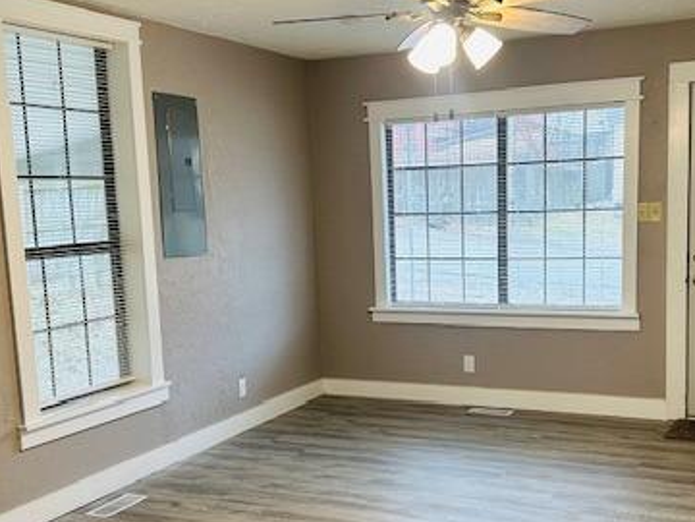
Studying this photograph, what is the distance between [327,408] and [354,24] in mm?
2561

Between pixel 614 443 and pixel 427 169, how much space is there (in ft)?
7.42

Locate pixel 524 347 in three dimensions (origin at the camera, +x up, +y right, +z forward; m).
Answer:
(-0.57, 1.18, 5.66)

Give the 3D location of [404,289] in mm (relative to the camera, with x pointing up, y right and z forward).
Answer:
(-203, 410, 6168)

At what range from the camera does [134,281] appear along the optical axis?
15.3 feet

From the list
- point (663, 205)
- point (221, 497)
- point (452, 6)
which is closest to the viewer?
point (452, 6)

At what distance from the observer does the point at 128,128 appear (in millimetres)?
4593

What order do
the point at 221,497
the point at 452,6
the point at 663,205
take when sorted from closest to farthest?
1. the point at 452,6
2. the point at 221,497
3. the point at 663,205

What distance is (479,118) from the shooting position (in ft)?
18.8

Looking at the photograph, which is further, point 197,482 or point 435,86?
point 435,86

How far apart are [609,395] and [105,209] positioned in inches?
128

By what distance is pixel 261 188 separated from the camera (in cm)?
567

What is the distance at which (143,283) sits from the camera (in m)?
4.66

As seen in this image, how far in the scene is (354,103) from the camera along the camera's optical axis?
6085mm

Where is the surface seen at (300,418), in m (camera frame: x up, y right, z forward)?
(-1.04, -0.31, 5.68)

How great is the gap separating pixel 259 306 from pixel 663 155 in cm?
268

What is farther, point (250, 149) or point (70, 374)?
point (250, 149)

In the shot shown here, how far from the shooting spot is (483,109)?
5655 millimetres

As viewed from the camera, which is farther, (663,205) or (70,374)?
(663,205)

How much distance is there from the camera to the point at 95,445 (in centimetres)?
434

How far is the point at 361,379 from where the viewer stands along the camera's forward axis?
6.23 metres

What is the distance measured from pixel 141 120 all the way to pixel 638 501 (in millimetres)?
3132

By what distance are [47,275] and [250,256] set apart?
1.57 meters
